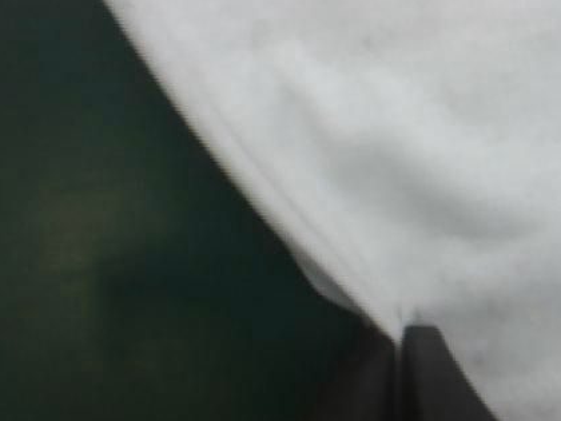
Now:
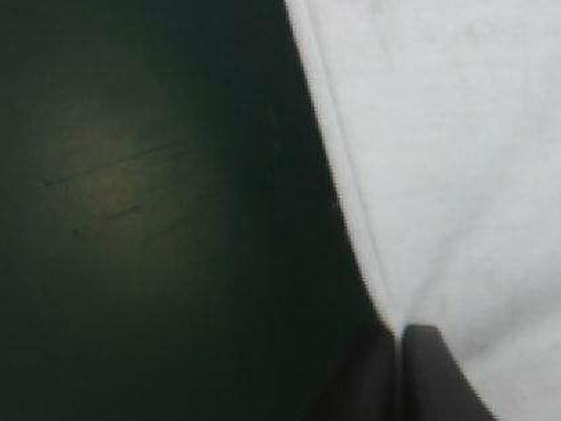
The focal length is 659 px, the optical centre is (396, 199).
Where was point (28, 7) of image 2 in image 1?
out of view
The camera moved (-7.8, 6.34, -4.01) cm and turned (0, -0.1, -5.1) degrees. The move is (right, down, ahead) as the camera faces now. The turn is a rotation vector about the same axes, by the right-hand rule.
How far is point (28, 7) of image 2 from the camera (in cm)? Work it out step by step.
In image 1: out of view, so can't triangulate
Depth ≈ 14.9 cm
